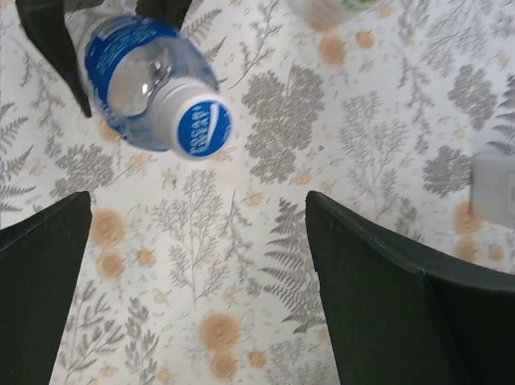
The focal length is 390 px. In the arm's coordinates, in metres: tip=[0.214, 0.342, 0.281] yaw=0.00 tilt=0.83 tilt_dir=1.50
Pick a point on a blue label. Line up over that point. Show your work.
Blue label: at (205, 123)
Going straight down, the gripper lands at: (179, 157)
Gap right in the picture ≈ 0.004 m
Gap up in the picture ≈ 0.029 m
Picture right, in the arm's axes = (cos(yaw), sin(yaw)) = (cos(0.00), sin(0.00)) = (1.000, 0.000)
Picture up, in the arm's axes = (-sin(yaw), cos(yaw)) = (0.000, 1.000)
Move = gap right × picture right + gap up × picture up = 0.004 × (1.000, 0.000) + 0.029 × (0.000, 1.000) = (0.004, 0.029) m
Target = tip + move = (0.214, 0.342) + (0.004, 0.029) = (0.218, 0.371) m
Distance to move = √(0.004² + 0.029²) = 0.029 m
Lined up before the move (within 0.02 m)? 0.029 ≥ 0.02, so no
